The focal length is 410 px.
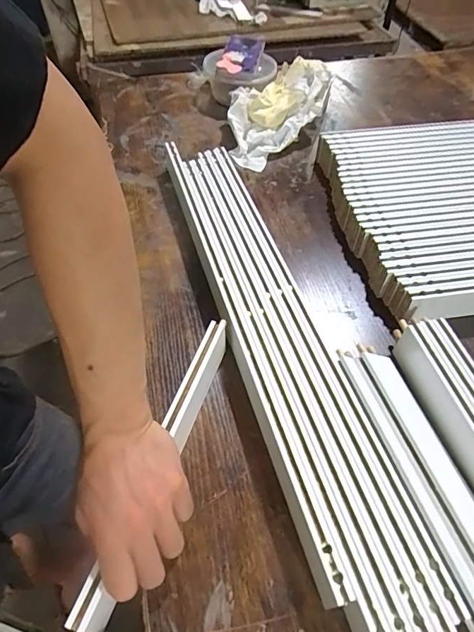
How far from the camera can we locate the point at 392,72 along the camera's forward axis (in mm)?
910

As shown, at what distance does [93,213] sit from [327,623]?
0.368 meters

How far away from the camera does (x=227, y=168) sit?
2.099ft

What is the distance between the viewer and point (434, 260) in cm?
52.9

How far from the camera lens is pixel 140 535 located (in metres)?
0.311

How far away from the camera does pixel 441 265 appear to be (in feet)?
1.712

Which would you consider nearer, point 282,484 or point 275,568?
point 275,568

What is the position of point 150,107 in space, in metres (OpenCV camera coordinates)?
(-0.178, -0.425, 0.842)

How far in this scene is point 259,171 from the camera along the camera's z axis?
717mm

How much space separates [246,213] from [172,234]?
117 millimetres

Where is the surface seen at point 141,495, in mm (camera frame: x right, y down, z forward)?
(-74, 139, 321)

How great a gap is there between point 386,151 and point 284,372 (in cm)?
41.7

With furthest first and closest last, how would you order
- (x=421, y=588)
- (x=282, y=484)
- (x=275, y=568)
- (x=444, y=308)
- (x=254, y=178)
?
(x=254, y=178) > (x=444, y=308) > (x=282, y=484) > (x=275, y=568) > (x=421, y=588)

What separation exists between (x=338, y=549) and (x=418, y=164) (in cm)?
55.8

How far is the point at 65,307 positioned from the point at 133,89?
2.519 feet

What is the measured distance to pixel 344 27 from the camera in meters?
1.527

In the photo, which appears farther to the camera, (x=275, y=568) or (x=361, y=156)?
(x=361, y=156)

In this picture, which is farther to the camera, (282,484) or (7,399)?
(7,399)

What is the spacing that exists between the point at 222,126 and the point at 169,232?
28.7 centimetres

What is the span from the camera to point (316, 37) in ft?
5.118

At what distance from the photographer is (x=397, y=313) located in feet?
1.716

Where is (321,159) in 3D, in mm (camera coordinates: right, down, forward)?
(142, -264, 700)

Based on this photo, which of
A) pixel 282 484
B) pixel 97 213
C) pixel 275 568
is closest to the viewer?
pixel 97 213
